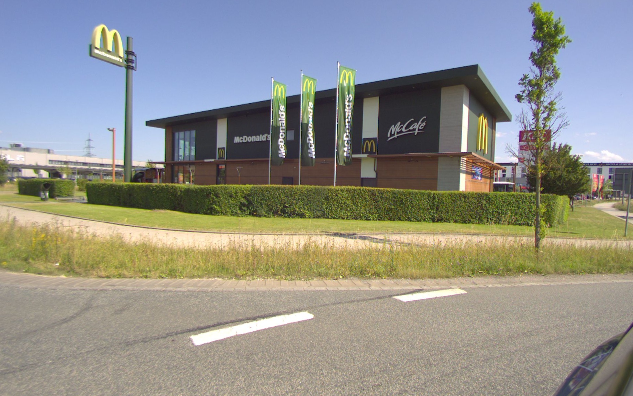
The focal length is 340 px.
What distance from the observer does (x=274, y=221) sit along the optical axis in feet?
48.6

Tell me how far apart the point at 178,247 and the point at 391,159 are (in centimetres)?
2096

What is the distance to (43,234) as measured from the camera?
9003 mm

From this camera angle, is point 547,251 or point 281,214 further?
point 281,214

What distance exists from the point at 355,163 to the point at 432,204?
11629mm

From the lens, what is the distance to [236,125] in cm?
3707

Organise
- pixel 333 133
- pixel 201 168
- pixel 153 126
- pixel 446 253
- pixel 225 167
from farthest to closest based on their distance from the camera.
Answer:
1. pixel 153 126
2. pixel 201 168
3. pixel 225 167
4. pixel 333 133
5. pixel 446 253

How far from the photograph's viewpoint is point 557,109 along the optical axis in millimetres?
8502

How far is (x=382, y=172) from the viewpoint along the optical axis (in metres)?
26.9

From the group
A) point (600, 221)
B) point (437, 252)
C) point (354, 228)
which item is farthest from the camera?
point (600, 221)

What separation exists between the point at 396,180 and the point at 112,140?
23.0m

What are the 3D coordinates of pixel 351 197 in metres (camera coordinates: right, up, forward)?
(1.73, 0.03, 16.97)

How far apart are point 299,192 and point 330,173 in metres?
13.4

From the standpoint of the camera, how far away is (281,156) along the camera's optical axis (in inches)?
1107

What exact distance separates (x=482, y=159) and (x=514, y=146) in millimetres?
18605

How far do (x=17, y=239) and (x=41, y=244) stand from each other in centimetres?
133

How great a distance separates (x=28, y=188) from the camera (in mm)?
34881

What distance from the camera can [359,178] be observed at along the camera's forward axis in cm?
2820

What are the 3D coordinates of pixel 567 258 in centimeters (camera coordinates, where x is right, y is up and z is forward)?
(583, -134, 796)

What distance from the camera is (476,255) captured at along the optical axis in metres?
7.51

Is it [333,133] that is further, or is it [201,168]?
[201,168]

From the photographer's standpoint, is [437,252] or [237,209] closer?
[437,252]

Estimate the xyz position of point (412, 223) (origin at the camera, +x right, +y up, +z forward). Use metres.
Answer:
(4.36, -1.13, 15.57)
